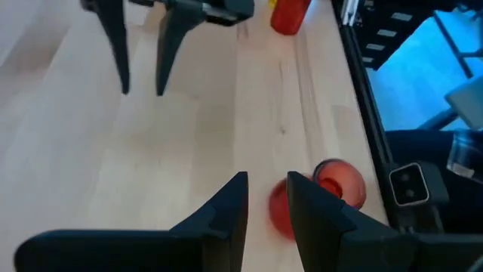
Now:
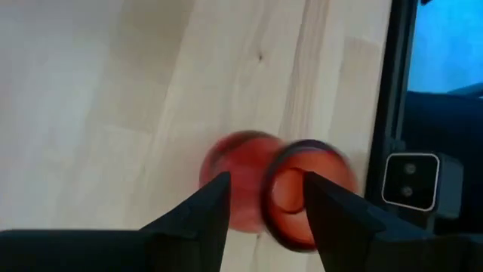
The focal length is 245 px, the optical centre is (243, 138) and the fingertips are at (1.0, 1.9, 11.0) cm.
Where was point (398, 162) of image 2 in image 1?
[397, 175]
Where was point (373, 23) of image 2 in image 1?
[345, 93]
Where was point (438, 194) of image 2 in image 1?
[428, 187]
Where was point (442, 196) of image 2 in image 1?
[431, 188]
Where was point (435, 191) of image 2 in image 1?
[426, 185]
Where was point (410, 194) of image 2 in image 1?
[412, 194]
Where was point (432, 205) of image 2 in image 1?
[427, 195]
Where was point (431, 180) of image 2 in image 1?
[420, 180]
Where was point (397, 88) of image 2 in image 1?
[378, 134]
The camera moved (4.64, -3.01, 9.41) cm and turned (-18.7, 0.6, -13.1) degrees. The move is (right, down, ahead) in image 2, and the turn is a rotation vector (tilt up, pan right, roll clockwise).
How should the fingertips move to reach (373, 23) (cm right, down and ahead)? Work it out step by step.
Same point in image 1: (345, 93)
Lens distortion: small
Without the rotation = (345, 93) rotated by (18.7, -0.6, 13.1) degrees = (371, 31)
Disparity in y = 31 − 23 = 8 px, too small to triangulate
Estimated depth ≈ 24.2 cm
Right of the camera ≈ 13.0 cm
Down from the camera ≈ -11.5 cm
From the fingertips = (right, down, depth) − fingertips = (13.0, -11.5, 24.2) − (1.0, 1.9, 11.0) = (12.0, -13.4, 13.2) cm
Between the fingers? no
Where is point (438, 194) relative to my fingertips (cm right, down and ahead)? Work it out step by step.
Same point in image 1: (428, 187)
Lens distortion: small
Without the rotation = (428, 187) rotated by (18.7, -0.6, 13.1) degrees = (411, 146)
Disparity in y = 146 − 194 = -48 px
Pixels from centre = 146 − 138 = 8 px
Depth = (focal length × move down − pixels from centre × move ahead) ÷ disparity = (245 × (-3.01) − 8 × 9.41) ÷ (-48) = (-737.45 − 75.28) ÷ (-48) = -812.73 ÷ (-48) = 16.9 cm
Right of the camera ≈ 13.6 cm
Down from the camera ≈ 3.9 cm
From the fingertips = (right, down, depth) − fingertips = (13.6, 3.9, 16.9) − (1.0, 1.9, 11.0) = (12.6, 2.0, 5.9) cm
Between the fingers? no
